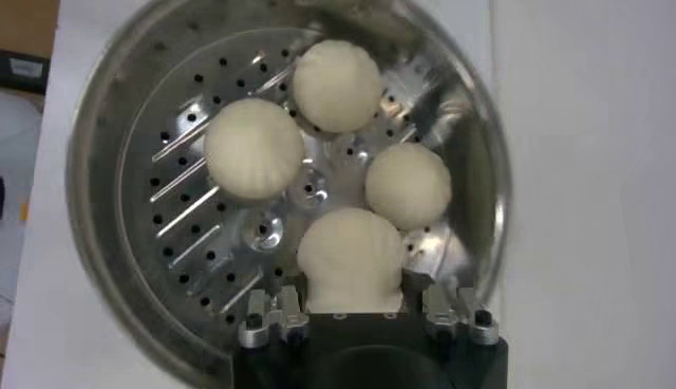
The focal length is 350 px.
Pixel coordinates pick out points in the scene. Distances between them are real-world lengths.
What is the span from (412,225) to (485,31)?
18.18 inches

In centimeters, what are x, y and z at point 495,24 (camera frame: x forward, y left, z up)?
(58.7, -26.4, 29.9)

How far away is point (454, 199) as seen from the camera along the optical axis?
30.8 cm

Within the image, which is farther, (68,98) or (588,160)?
(588,160)

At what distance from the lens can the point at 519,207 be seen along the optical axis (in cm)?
52.0

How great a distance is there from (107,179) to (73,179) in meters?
0.046

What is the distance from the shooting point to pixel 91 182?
7.71 inches

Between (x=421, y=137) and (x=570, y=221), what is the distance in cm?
29.0

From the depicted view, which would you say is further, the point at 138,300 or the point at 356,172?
the point at 356,172

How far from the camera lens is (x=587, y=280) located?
44.6 cm

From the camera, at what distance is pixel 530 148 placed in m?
0.521

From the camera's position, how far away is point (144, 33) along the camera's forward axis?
207 millimetres

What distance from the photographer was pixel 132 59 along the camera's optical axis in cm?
21.2

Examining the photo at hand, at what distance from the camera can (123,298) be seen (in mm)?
191

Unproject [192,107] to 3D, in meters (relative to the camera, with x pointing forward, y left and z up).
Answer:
(0.275, 0.118, 0.074)

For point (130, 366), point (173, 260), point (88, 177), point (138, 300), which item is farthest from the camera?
point (130, 366)

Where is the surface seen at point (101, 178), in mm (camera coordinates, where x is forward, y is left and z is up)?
(221, 153, 15)

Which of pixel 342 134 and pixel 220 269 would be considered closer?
pixel 220 269

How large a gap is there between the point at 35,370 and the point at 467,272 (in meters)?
0.424

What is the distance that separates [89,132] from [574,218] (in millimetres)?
531

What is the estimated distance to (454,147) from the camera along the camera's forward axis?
308mm

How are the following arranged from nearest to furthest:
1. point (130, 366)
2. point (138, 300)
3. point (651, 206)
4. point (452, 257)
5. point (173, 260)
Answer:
point (138, 300)
point (173, 260)
point (452, 257)
point (130, 366)
point (651, 206)

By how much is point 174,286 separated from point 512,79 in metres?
0.562
